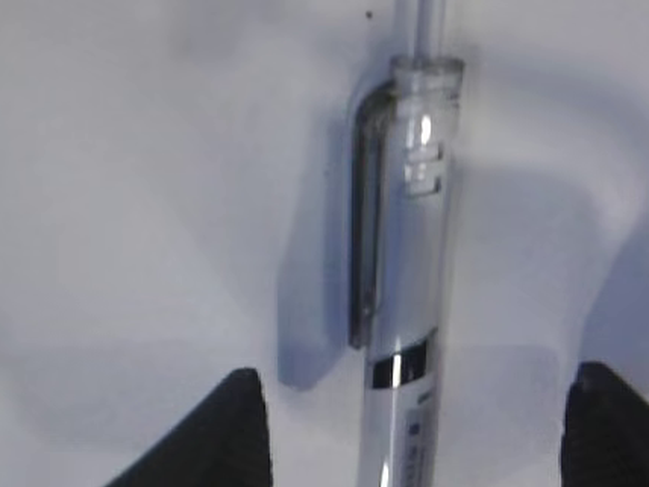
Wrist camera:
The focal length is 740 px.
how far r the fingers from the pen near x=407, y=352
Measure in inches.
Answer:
Distance is 0.3in.
